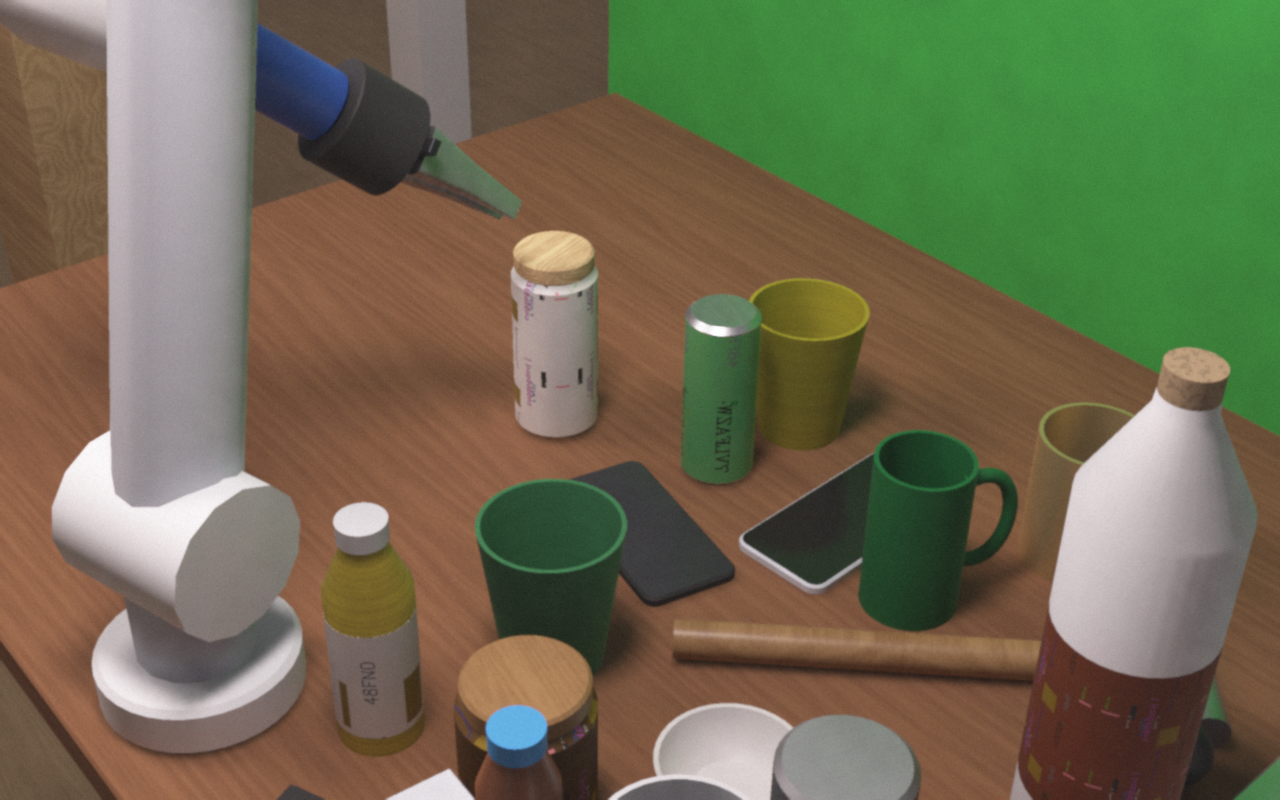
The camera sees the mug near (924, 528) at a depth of 40.7 inches.
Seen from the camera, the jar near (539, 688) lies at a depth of 35.0 inches.
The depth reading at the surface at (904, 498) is 40.4 inches.
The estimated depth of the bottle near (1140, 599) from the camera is 31.5 inches.
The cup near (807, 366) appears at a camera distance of 46.9 inches.
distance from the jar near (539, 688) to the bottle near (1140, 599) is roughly 12.3 inches
